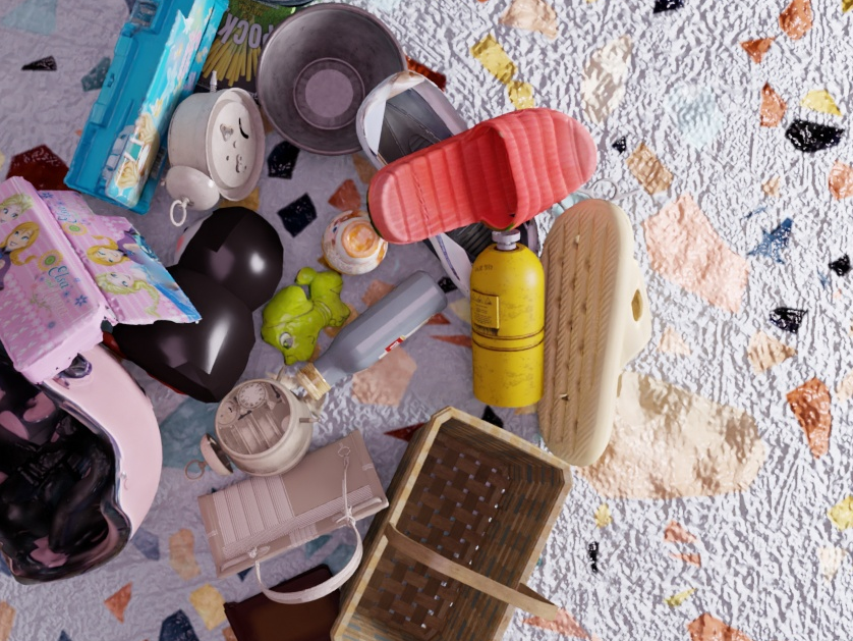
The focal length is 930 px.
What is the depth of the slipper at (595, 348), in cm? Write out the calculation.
Edge pixels: (598, 199), (593, 463)
Real size across the line of sight ≈ 25.9 cm
Apparent size = √((598 − 593)² + (463 − 199)²) = 264 px
Distance from the camera = focal length × real size / apparent size = 930 × 25.9 / 264 = 91.2 cm
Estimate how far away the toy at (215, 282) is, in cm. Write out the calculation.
Edge pixels: (271, 224), (156, 380)
Real size across the line of sight ≈ 18.3 cm
Apparent size = √((271 − 156)² + (380 − 224)²) = 194 px
Distance from the camera = focal length × real size / apparent size = 930 × 18.3 / 194 = 87.7 cm
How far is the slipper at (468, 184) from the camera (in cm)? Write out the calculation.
Edge pixels: (376, 229), (590, 134)
Real size across the line of sight ≈ 21.4 cm
Apparent size = √((590 − 376)² + (229 − 134)²) = 234 px
Distance from the camera = focal length × real size / apparent size = 930 × 21.4 / 234 = 85.1 cm
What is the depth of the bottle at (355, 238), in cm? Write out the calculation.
Edge pixels: (321, 243), (388, 243)
Real size across the line of sight ≈ 6.4 cm
Apparent size = 388 − 321 = 67 px
Distance from the camera = focal length × real size / apparent size = 930 × 6.4 / 67 = 88.8 cm
